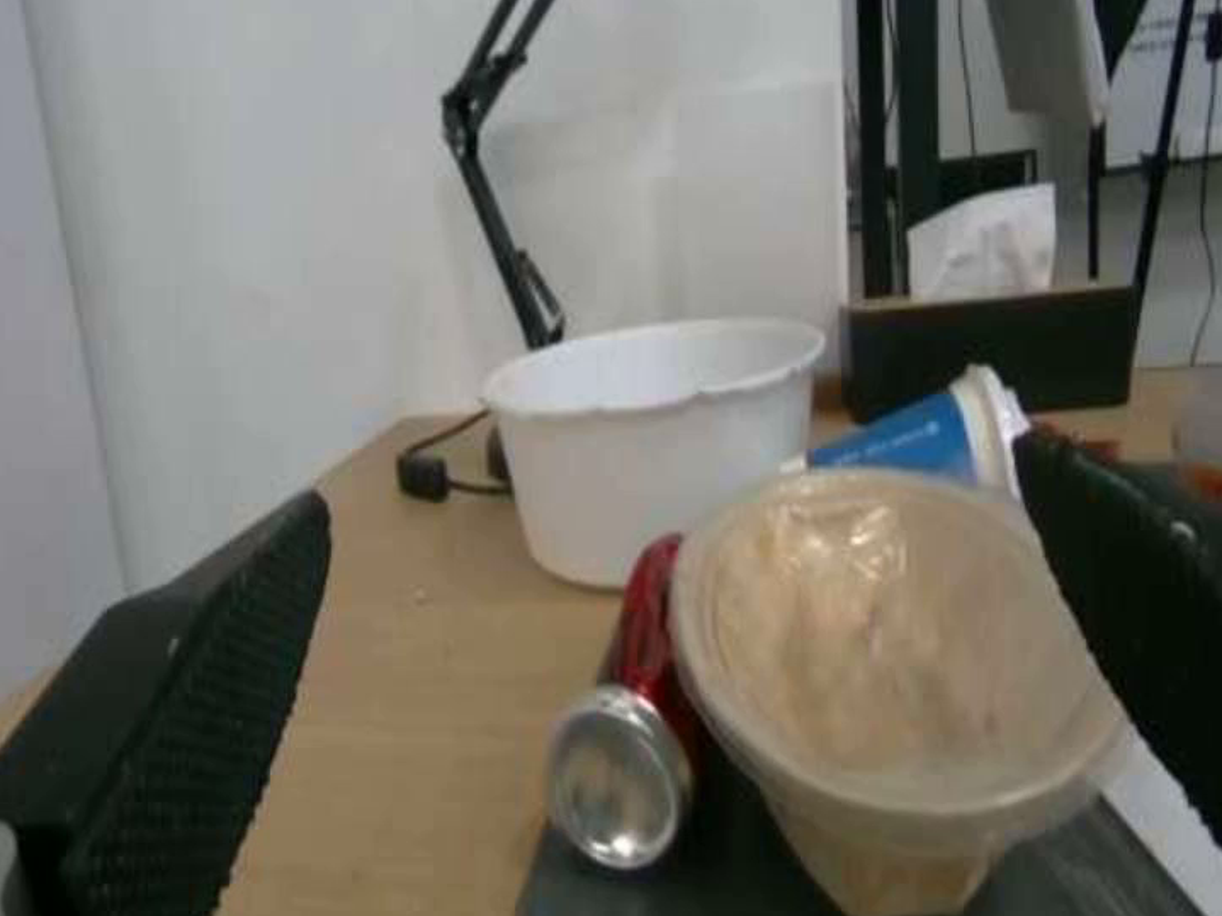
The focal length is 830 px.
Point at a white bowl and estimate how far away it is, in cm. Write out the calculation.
Position in the image: (655, 444)
Edge pixels: (512, 487), (810, 402)
Span in pixels = √((810 − 512)² + (487 − 402)²) = 310 px
Actual span ≈ 18.0 cm
Distance from the camera = focal length × actual span / span in pixels = 830 × 18.0 / 310 = 48.2 cm
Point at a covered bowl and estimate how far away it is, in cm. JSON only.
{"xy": [888, 661], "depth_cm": 33.5}
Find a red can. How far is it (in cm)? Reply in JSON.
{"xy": [624, 750], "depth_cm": 27.1}
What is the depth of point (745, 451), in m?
0.454
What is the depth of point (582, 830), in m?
0.280
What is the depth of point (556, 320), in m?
0.730
